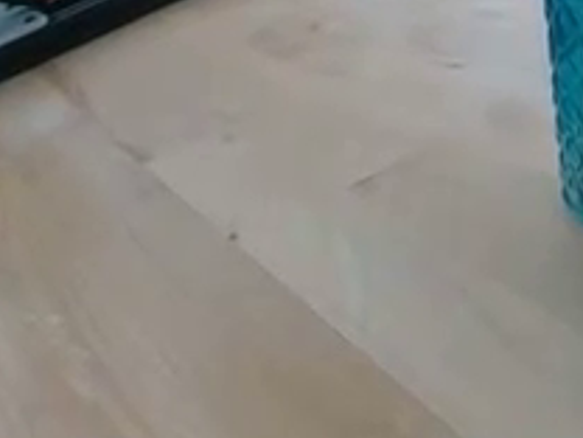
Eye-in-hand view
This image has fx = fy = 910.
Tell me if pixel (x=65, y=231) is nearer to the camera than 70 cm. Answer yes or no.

Yes

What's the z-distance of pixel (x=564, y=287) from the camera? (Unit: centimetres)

26.2 cm

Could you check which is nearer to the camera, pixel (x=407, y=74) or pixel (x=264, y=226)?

Pixel (x=264, y=226)

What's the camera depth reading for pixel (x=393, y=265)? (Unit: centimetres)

29.3 cm

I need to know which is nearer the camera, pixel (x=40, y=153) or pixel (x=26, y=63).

Pixel (x=40, y=153)

